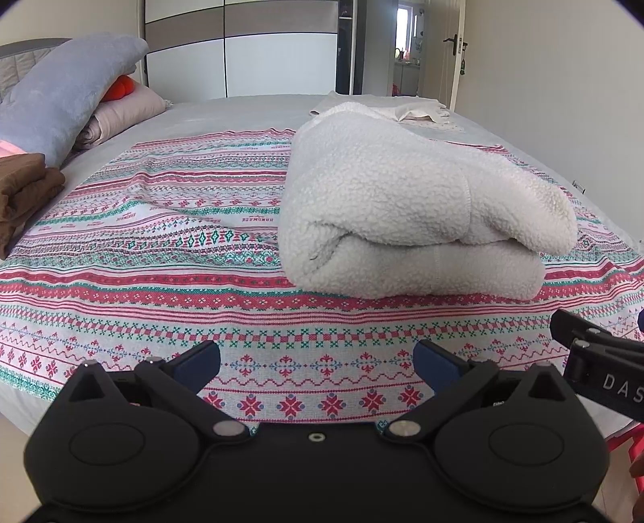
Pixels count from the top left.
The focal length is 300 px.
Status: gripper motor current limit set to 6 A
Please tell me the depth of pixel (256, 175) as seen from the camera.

From the look of it, pixel (256, 175) is 49 cm from the camera.

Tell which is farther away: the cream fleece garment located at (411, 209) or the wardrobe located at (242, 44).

Between the cream fleece garment located at (411, 209) and the wardrobe located at (242, 44), the greater distance from the camera belongs to the wardrobe.

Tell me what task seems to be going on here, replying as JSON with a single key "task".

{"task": "folding or tidying bedding on a bed"}

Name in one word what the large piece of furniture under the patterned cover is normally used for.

Sleeping

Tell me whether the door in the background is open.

Yes, the door in the background is open.

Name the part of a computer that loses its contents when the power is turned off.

RAM (main memory)

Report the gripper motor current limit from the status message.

The gripper motor current limit is 6 A.

